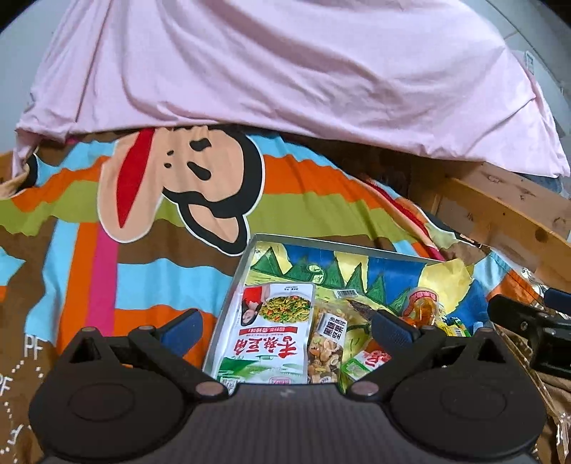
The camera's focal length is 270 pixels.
Input: Estimate the distance between the camera and the point at (498, 157). Reply in plain English.
Output: From the lens, the point at (498, 157) is about 45.6 centimeters away.
Input: Which is more close to camera, the point at (95, 174) or the point at (109, 56)? Reply in plain English.
Output: Comparing how far the point at (95, 174) and the point at (109, 56) are from the camera, the nearer is the point at (95, 174).
Input: Can you tell how far the point at (268, 339) is from the camera? Reply in plain English.
Output: The camera is separated from the point at (268, 339) by 26.3 centimeters.
Input: Depth check: which is nearer the camera, the metal tray at (235, 282) or the orange packet at (423, 307)? Reply in plain English.
Output: From the camera's viewpoint, the closer of the metal tray at (235, 282) and the orange packet at (423, 307) is the orange packet.
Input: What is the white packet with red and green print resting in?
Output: A tray
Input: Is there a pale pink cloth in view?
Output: Yes
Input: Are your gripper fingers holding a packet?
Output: No
